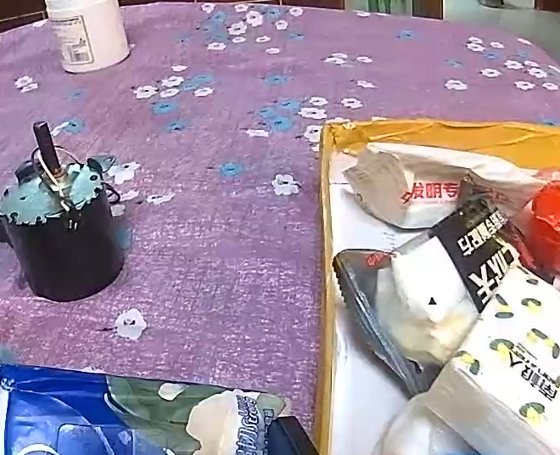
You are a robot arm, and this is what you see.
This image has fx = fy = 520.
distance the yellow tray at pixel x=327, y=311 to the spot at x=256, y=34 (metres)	0.527
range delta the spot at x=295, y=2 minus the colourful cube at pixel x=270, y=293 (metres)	No colourful cube in this image
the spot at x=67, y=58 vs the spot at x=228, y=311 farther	spot at x=67, y=58
